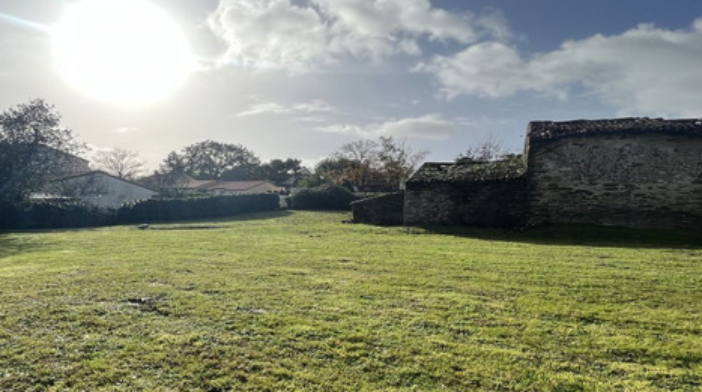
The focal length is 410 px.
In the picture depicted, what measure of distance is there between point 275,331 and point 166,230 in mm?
17159

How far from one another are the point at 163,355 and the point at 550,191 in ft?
62.6

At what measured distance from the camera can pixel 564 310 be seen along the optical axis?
617 cm

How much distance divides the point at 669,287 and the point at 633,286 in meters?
0.49

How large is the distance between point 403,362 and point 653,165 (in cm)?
1901

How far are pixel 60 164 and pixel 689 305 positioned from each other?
29.9 metres

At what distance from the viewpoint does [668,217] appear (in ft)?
62.4

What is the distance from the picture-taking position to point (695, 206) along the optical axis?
18.9 m

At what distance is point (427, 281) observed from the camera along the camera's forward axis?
7.86 meters

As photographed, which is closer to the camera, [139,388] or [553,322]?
[139,388]

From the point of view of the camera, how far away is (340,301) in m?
6.23

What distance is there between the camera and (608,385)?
384cm

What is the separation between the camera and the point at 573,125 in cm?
2041

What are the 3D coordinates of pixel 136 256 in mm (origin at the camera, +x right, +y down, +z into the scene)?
(-5917, 1650, 10281)

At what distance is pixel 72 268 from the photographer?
829cm

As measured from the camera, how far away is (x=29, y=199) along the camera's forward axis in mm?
22030

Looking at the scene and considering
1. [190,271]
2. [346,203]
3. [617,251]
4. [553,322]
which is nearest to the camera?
[553,322]

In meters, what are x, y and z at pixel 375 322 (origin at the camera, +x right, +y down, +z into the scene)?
(0.25, 1.62, 5.25)

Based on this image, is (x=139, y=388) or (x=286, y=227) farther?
(x=286, y=227)

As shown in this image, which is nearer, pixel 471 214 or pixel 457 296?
pixel 457 296

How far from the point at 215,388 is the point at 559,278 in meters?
7.11

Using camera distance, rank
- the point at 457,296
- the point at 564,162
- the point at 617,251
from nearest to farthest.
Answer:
1. the point at 457,296
2. the point at 617,251
3. the point at 564,162

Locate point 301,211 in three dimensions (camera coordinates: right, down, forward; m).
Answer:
(-4.10, 1.28, 31.57)
